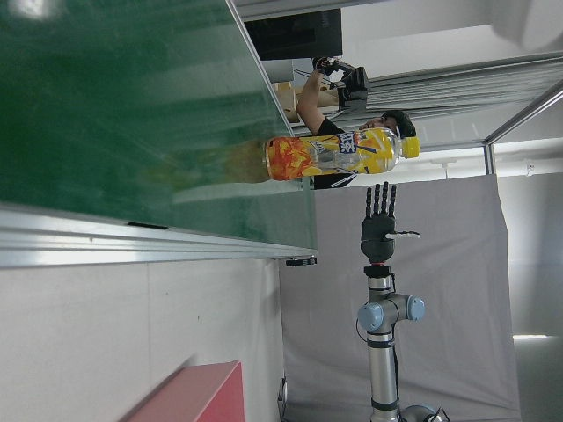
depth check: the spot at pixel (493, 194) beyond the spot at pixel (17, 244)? Yes
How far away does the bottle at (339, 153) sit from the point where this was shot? Roughly 0.575 meters
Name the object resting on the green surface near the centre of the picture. It is a drink bottle with a yellow cap and an orange and yellow label.
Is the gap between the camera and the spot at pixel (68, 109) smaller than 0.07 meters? No
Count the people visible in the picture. There is one person visible.
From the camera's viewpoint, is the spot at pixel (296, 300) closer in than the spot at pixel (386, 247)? No
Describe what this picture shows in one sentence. A sideways view of a room shows a yellow-capped drink bottle on a shiny green tabletop, with a person in a dark cap behind it and a robotic arm with a black hand off to the side.
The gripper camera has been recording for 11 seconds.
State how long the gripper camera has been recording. It has been recording for 11 seconds.
